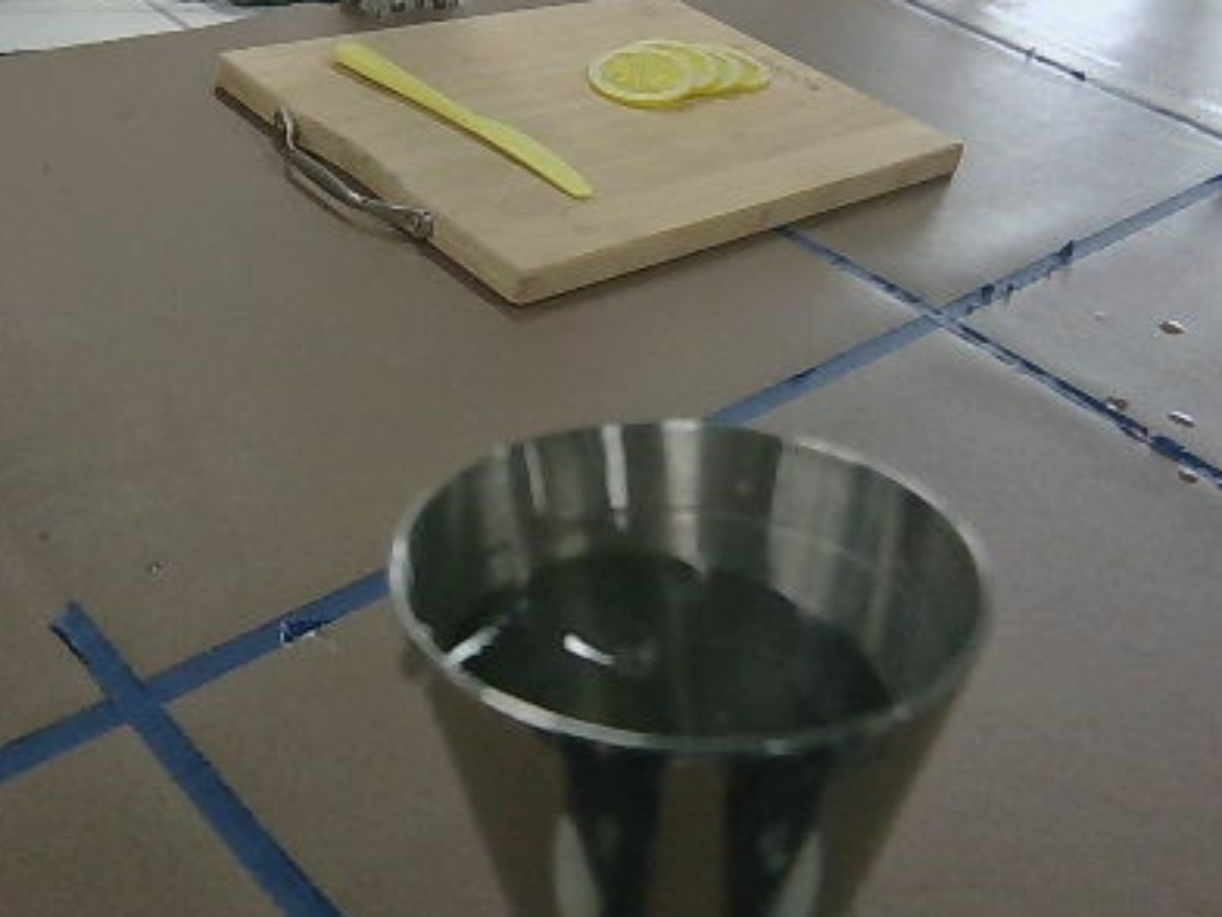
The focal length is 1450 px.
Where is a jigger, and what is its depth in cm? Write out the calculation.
Position in the image: (727, 778)
Edge pixels: (434, 715), (942, 715)
Span in the image = 942 − 434 = 508 px
True span ≈ 6.5 cm
Distance = focal length × true span / span in the image = 1450 × 6.5 / 508 = 18.6 cm
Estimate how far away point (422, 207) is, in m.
0.62
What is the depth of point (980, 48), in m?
1.01
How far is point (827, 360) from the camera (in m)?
0.60
